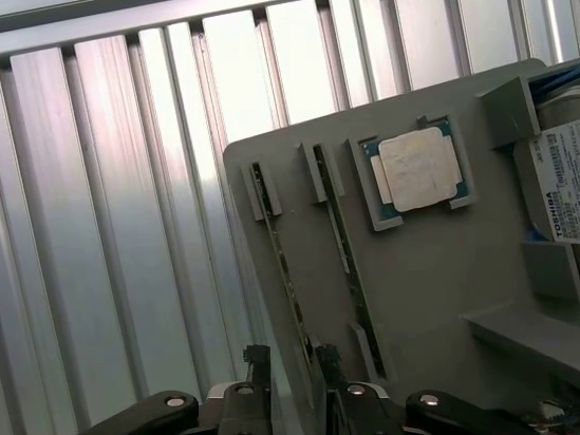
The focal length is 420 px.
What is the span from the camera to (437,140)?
24.5 cm

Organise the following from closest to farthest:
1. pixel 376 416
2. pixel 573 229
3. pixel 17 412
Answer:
pixel 376 416 → pixel 573 229 → pixel 17 412

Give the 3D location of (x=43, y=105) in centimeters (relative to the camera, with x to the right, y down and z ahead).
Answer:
(-15.3, -7.0, 25.3)

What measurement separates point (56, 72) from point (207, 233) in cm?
13.8

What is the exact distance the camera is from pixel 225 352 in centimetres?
25.7

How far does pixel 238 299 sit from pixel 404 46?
0.19 metres

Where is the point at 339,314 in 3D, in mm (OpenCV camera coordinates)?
(30, 58, 250)

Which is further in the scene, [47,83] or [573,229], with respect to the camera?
[47,83]

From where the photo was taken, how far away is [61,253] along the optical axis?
25.1cm

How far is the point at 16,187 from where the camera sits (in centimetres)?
25.0

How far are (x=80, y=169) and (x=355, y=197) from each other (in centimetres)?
17.0

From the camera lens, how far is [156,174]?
25.8 centimetres

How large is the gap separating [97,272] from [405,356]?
19.7cm

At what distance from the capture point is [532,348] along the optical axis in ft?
0.66

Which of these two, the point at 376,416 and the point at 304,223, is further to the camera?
the point at 304,223

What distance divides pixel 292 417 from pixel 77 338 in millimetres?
144

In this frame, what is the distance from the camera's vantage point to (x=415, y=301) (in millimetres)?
255

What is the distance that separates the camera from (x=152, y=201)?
25.6cm

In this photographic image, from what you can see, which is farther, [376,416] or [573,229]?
[573,229]

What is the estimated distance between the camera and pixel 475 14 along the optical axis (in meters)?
0.27

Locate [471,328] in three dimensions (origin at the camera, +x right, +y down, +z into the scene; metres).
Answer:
(0.112, 0.069, 0.257)

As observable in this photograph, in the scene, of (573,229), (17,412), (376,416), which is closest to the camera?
(376,416)

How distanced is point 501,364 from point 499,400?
0.02 m
